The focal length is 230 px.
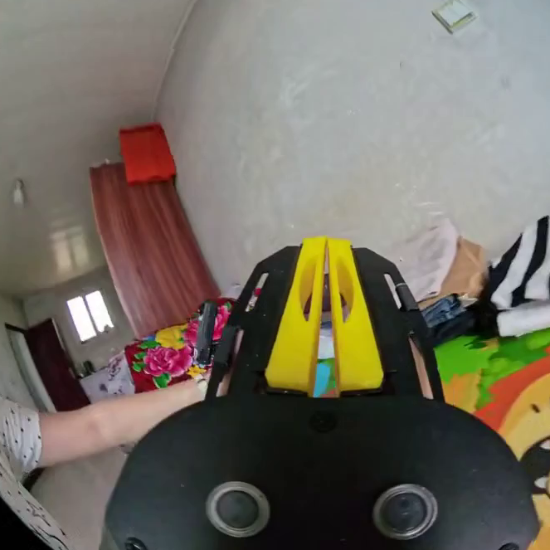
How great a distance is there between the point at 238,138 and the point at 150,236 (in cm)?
114.3

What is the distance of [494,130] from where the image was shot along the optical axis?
1.244 feet

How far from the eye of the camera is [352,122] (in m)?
0.711

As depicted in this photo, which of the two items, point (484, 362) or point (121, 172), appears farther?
point (121, 172)

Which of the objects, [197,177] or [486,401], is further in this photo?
[197,177]

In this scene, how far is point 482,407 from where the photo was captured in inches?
8.30

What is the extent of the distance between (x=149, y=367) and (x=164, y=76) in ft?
8.439

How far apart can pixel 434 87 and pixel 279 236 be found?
98.5cm

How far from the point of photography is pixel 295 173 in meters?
1.004

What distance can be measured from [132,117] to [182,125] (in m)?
0.985

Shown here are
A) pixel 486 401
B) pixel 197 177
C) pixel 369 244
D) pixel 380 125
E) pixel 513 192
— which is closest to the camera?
pixel 486 401

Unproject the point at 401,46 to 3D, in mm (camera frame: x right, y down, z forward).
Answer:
(388, -757, 447)

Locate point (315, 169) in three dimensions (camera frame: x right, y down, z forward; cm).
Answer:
(16.4, -44.9, 91.7)

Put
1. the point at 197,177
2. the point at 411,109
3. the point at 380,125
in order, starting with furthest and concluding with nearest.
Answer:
the point at 197,177
the point at 380,125
the point at 411,109

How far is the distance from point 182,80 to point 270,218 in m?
1.584

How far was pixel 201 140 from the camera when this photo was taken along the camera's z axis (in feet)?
5.005

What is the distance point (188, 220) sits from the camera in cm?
211.1

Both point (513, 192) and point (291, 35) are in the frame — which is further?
point (291, 35)

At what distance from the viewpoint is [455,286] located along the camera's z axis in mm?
367

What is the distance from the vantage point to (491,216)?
0.486 metres

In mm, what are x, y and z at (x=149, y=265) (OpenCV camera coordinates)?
(-1018, -47, 1784)

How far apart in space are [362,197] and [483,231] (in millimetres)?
461

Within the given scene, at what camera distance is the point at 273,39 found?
2.561 feet
